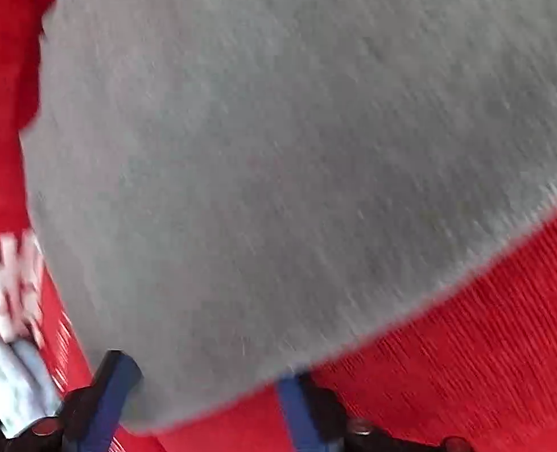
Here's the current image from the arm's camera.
Query: Camera distance of the surface at (x=374, y=439) in cm?
Result: 6.9 centimeters
Query: Camera distance of the surface at (x=18, y=139) in cm?
Result: 28.6 centimeters
Query: Camera distance of the surface at (x=12, y=94) in cm?
Result: 24.0 centimeters
